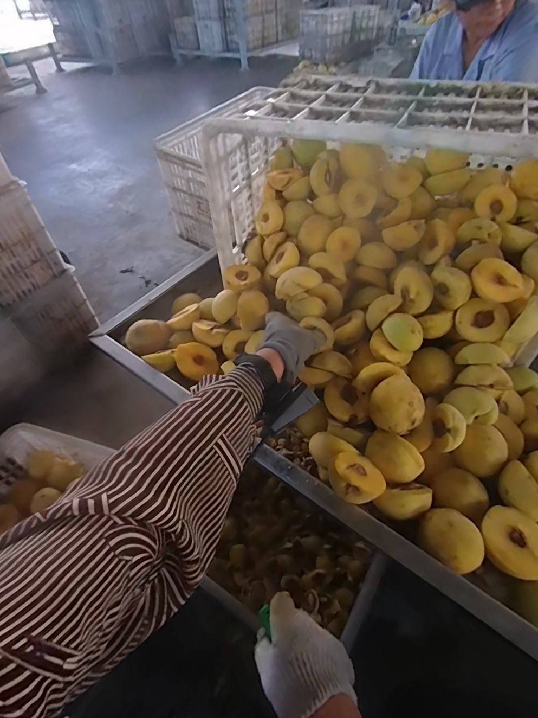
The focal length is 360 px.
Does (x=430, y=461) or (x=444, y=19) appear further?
(x=444, y=19)

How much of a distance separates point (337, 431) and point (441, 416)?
14.0 centimetres

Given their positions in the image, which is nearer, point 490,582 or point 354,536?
point 490,582

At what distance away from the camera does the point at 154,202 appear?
2.00 meters

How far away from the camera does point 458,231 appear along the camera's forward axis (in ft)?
1.88

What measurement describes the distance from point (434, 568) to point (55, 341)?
119.9cm

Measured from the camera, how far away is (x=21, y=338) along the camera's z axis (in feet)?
3.54

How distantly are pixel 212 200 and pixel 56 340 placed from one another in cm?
87.5

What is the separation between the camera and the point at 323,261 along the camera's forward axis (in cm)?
61.4

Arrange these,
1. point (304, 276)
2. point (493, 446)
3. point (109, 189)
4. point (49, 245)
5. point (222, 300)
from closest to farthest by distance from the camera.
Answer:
point (493, 446) < point (304, 276) < point (222, 300) < point (49, 245) < point (109, 189)

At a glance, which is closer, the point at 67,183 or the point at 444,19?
the point at 444,19

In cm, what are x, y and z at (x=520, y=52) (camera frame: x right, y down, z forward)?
(65.0, -79.0, 93.7)

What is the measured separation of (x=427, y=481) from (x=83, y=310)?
1.17 meters

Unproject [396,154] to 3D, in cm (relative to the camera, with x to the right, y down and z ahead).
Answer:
(23.5, -37.8, 66.9)

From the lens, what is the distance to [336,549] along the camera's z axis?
70.0cm

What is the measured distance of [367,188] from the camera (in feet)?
2.00

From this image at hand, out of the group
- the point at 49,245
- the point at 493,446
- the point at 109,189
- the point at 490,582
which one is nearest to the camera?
the point at 490,582

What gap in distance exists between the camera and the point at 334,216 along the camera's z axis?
0.67 meters

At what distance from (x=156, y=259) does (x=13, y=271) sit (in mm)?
686

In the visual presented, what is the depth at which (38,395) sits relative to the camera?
45.00 inches

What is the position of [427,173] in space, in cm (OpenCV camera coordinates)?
(27.5, -32.2, 63.0)

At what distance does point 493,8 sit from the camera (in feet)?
2.96

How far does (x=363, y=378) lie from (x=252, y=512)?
0.40 metres
